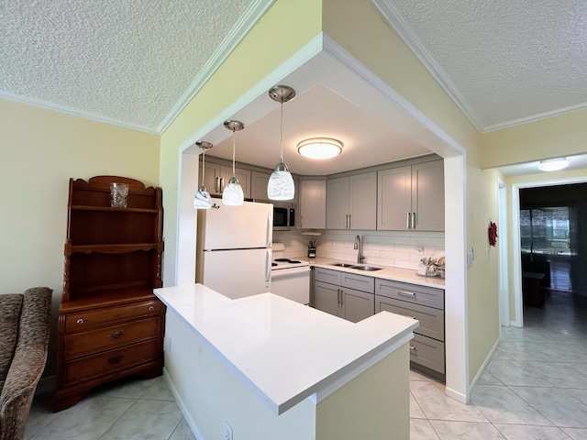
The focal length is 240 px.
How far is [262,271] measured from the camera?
2688mm

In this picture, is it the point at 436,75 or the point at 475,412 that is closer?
the point at 436,75

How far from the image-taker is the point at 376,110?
50.3 inches

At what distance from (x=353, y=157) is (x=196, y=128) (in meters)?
1.87

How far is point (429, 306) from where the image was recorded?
235 centimetres

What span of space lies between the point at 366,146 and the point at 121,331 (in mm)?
2819

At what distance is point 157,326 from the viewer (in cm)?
219

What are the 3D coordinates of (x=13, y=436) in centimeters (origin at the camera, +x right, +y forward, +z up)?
(-130, 114, -101)

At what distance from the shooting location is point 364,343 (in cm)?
101

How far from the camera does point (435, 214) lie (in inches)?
108

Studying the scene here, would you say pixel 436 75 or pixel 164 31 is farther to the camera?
pixel 436 75

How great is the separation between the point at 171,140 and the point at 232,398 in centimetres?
212

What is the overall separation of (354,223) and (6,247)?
3.52 metres

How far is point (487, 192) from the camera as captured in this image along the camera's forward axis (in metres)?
2.62

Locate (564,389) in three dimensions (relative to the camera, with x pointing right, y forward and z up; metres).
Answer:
(2.41, 2.18, -1.51)

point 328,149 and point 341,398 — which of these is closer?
point 341,398

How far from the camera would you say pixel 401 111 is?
1.27 meters

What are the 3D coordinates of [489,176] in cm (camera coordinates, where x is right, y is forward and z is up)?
(214, 267, 48)

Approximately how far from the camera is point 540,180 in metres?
3.32

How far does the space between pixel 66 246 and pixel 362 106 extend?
7.95 ft

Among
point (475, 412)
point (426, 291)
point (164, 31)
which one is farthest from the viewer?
point (426, 291)

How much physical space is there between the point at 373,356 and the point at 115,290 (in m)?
2.41

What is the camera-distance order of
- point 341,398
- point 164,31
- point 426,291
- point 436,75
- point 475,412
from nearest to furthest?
1. point 341,398
2. point 164,31
3. point 436,75
4. point 475,412
5. point 426,291
